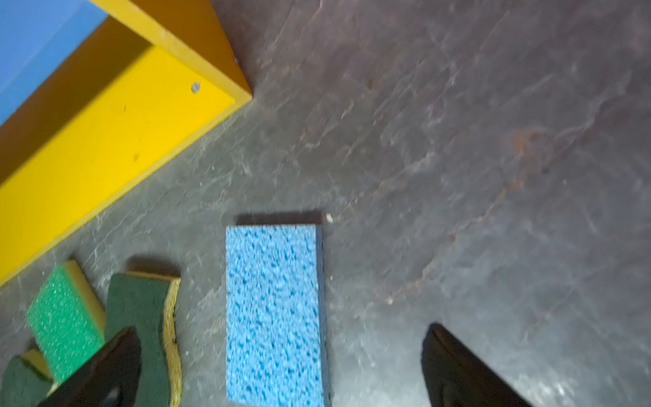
Operator: Say whether the spot at 414,257 is located less than 40 cm from the camera that shot this. Return a boolean.
Robot: True
Operator: Estimate the real-world distance between the spot at 84,290 and the spot at 414,257. (Unit: centimetres)
Robot: 30.8 cm.
Operator: Could you figure out which of the spot at 574,328 and the spot at 159,225 is farther away?
Robot: The spot at 159,225.
Operator: distance from camera to the spot at 271,358, in centimetres?
Robot: 22.7 cm.
Operator: In this picture, how far from the camera is the spot at 444,185, in centimetres?
Robot: 21.4 cm.
Operator: closer to camera: the spot at 84,290 or the spot at 306,308?
Robot: The spot at 306,308.
Operator: Taking depth into account, what's the distance between the spot at 306,308 and the spot at 574,328, in centimetres?
Robot: 14.9 cm.
